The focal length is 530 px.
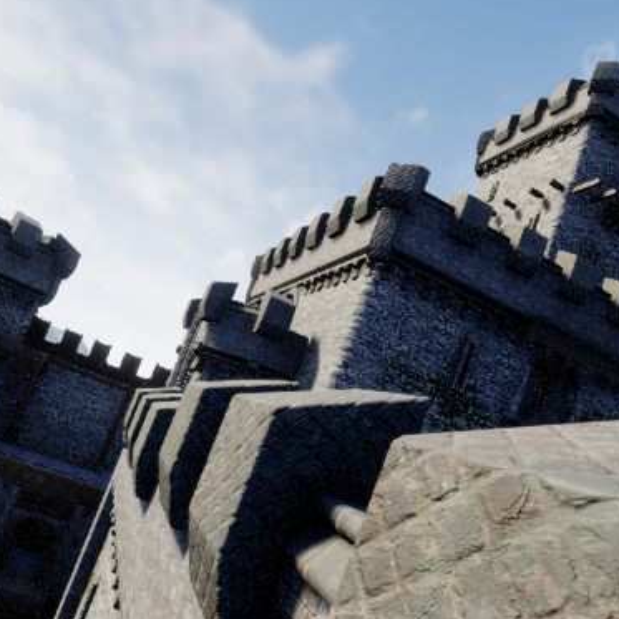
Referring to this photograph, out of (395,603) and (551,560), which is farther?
(395,603)

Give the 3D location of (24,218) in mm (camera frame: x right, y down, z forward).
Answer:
(-15584, -4858, 27982)

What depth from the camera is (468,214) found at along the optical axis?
23017 millimetres

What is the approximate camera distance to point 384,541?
2029 millimetres

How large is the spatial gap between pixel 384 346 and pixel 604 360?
35.1ft

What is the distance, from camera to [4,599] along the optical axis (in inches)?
829

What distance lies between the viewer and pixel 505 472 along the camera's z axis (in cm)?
168

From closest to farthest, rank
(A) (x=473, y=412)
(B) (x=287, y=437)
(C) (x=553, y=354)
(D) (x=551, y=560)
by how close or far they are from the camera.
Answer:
1. (D) (x=551, y=560)
2. (B) (x=287, y=437)
3. (A) (x=473, y=412)
4. (C) (x=553, y=354)

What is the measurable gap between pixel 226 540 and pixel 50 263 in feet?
97.7

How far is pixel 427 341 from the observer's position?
75.0ft

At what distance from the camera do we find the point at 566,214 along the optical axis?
1323 inches

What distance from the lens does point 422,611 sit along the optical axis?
5.56ft

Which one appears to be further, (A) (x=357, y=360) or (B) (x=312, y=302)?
(B) (x=312, y=302)

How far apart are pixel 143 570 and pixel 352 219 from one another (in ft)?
67.8

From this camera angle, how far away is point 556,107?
37.3 metres

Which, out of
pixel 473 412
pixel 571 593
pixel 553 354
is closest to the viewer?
pixel 571 593

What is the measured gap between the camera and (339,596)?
212cm

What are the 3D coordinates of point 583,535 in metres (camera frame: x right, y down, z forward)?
(0.68, 0.57, 1.36)

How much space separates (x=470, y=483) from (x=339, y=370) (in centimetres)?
1978

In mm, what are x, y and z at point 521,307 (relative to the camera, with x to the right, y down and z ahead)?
(9060, 102, 24264)

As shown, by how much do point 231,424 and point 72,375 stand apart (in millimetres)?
29819

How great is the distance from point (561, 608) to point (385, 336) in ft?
68.9

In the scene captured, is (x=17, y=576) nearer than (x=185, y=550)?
No
